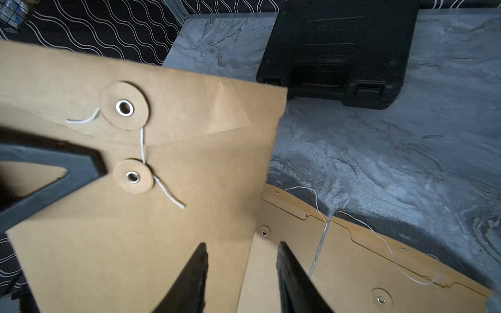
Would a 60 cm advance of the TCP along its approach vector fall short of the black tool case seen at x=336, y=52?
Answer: no
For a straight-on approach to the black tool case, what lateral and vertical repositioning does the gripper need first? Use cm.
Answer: 15.6 cm to the right, 9.8 cm up
